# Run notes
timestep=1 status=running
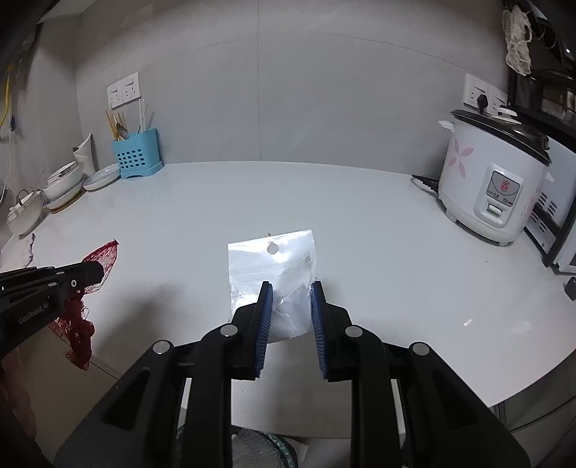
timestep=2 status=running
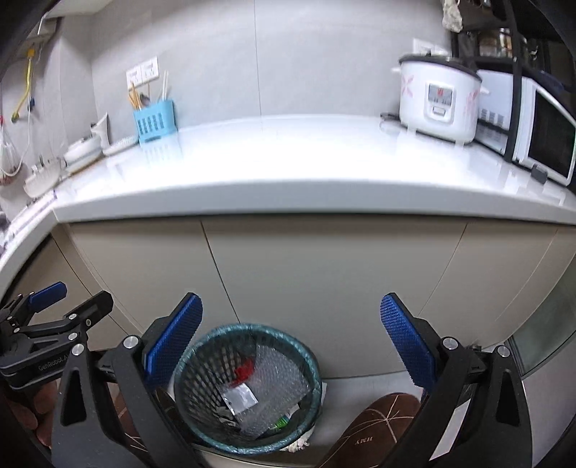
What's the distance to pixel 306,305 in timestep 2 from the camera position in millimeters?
379 mm.

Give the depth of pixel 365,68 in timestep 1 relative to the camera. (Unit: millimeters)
377 mm.

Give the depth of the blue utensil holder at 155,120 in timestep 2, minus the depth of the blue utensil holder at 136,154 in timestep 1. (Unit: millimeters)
96 mm.

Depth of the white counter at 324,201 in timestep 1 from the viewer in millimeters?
398 mm.

